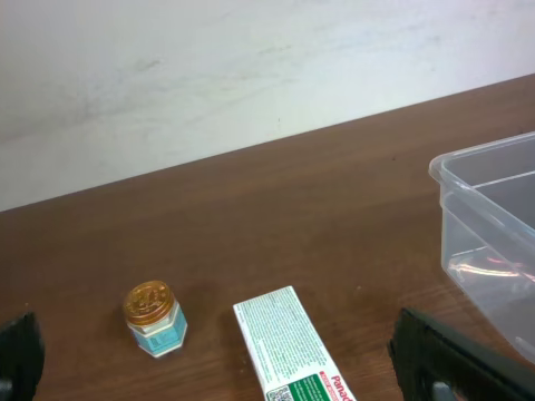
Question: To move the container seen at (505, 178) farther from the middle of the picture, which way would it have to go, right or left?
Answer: right

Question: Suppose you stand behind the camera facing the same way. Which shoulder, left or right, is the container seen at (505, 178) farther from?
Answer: left

